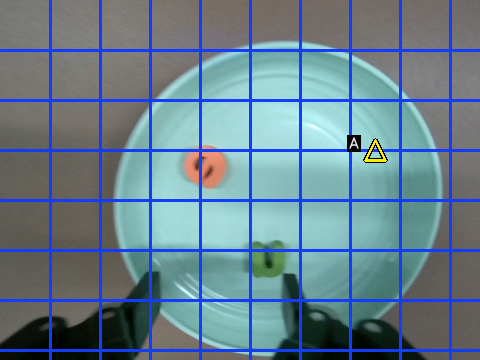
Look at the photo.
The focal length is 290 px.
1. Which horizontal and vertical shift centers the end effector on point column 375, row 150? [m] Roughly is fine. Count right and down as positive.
+0.10, -0.08
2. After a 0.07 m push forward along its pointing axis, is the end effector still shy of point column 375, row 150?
no
